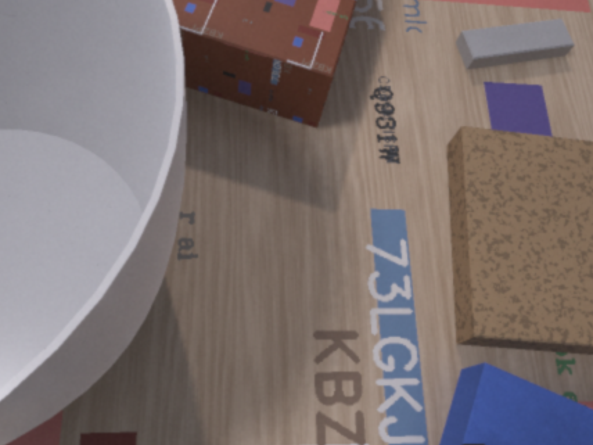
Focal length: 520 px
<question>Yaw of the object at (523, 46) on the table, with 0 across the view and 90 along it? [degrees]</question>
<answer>14</answer>
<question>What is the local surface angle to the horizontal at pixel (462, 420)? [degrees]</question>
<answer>89</answer>
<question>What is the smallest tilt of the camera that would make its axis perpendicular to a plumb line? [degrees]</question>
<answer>66</answer>
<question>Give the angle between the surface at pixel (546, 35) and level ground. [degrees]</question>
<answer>0</answer>
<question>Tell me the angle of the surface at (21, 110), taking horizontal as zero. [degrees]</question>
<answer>73</answer>
